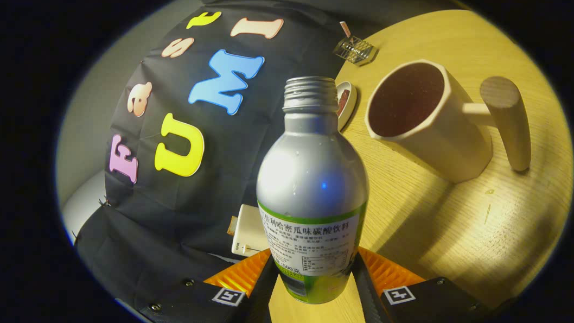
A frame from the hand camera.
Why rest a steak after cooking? To help it keep its juices
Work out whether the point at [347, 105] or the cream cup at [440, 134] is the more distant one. the point at [347, 105]
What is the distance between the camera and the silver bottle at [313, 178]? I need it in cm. 7.5 cm
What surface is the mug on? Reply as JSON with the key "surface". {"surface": "light wooden table"}
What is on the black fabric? It has colourful letters on it, including a large yellow U and a blue M.
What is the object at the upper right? A mug with a wooden handle
